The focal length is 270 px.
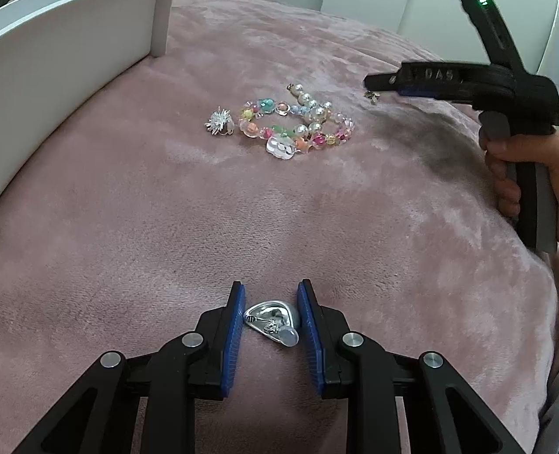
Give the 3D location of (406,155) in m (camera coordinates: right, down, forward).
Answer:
(0.099, -0.055, 0.189)

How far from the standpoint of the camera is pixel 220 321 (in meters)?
0.085

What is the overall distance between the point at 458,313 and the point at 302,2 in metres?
1.746

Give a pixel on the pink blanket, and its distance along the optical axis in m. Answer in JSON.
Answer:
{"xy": [133, 204], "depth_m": 0.123}

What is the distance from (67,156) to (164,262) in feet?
0.341

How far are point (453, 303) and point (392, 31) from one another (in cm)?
135.2

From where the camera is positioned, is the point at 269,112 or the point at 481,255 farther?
the point at 269,112

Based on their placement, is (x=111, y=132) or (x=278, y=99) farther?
(x=278, y=99)

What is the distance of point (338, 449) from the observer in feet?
0.260

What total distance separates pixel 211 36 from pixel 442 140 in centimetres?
30.3

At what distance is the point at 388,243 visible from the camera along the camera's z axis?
138mm

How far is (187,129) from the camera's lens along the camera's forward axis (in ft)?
0.528

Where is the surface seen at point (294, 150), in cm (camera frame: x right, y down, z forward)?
(1.0, -4.9, 17.0)

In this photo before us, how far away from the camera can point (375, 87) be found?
0.210m

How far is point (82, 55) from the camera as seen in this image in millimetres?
128

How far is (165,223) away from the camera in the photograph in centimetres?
12.3

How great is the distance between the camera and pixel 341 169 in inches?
6.55

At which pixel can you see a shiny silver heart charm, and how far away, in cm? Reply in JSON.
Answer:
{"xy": [272, 321], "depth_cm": 10.5}

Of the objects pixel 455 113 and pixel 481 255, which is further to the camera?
pixel 455 113
